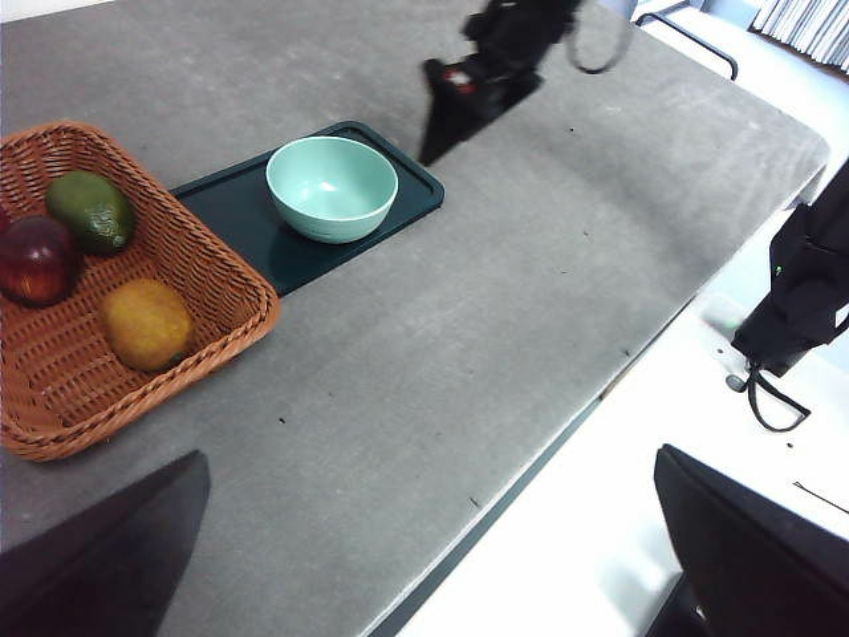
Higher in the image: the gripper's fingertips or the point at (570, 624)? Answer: The gripper's fingertips
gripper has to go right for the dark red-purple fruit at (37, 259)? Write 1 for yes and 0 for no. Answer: 0
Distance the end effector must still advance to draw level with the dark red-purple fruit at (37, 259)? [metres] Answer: 0.321 m
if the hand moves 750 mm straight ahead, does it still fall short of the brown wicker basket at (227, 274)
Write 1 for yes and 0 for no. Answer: 0
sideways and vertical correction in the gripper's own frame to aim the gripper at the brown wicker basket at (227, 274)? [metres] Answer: Left 0.161 m, down 0.059 m
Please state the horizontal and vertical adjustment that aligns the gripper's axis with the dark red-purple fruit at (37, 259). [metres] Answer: Left 0.289 m, down 0.042 m
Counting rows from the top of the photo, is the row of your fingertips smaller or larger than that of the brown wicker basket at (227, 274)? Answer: Larger
